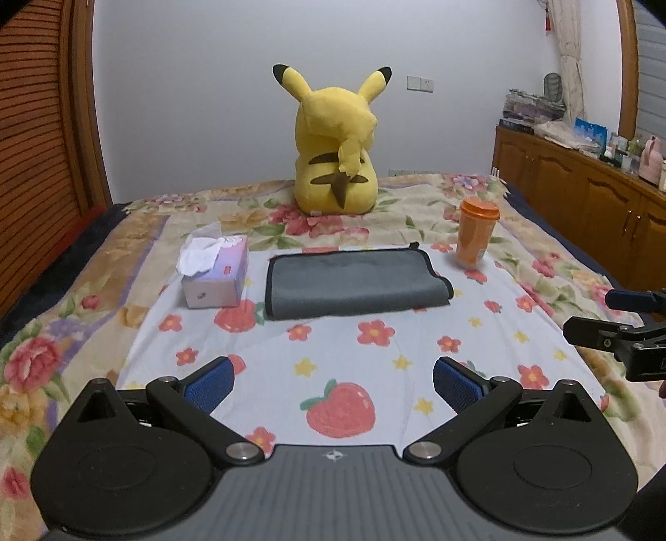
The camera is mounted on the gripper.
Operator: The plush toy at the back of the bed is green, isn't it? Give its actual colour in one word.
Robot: Yellow
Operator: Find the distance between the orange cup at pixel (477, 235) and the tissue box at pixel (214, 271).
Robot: approximately 471 millimetres
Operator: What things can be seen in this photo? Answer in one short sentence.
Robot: There is a plush toy, a tissue box, a folded grey cloth, a cup with a lid, a bed with patterned sheets, a wooden cabinet and robot grippers.
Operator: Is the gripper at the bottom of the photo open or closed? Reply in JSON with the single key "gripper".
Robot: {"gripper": "open"}
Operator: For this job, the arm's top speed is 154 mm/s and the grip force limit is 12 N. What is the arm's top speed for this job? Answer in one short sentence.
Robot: The arm's top speed is 154 mm/s.
